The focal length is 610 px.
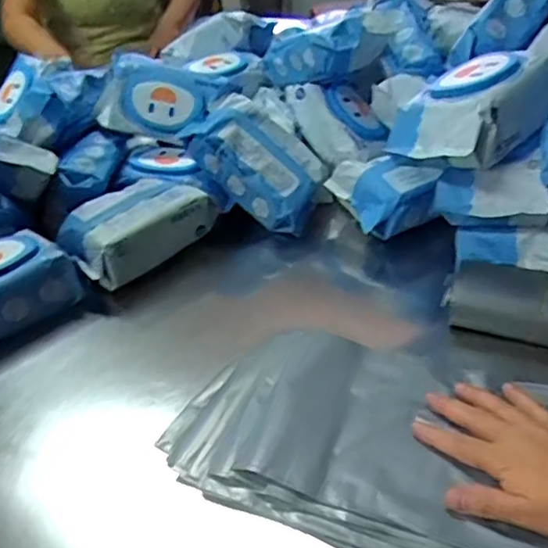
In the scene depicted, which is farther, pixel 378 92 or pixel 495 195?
pixel 378 92

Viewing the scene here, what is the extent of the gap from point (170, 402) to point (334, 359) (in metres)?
0.248

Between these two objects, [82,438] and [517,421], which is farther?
[82,438]

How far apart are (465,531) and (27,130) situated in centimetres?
69.7

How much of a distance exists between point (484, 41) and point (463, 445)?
54.7cm

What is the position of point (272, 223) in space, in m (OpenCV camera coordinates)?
(-0.002, -0.064, 0.783)

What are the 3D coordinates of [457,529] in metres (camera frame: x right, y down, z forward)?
(0.134, 0.186, 0.447)

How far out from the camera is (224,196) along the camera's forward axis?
791mm

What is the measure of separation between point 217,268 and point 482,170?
34.9cm

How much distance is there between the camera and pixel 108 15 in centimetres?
133.4

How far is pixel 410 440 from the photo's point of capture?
51.4 cm

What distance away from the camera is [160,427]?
0.747 metres

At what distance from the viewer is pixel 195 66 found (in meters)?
0.912

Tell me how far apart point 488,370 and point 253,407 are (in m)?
0.227

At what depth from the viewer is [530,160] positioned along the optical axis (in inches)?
23.50

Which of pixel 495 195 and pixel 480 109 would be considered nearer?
pixel 480 109

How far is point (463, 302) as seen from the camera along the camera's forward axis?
1.975 ft

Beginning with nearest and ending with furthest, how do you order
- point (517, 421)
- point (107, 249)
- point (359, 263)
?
1. point (517, 421)
2. point (107, 249)
3. point (359, 263)

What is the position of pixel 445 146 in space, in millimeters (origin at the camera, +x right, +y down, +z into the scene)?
(163, -121, 580)

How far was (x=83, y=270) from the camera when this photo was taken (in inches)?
27.46

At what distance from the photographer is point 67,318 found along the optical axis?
27.50 inches

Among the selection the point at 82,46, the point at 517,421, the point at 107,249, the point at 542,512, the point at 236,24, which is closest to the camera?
the point at 542,512

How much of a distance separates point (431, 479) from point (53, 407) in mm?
426
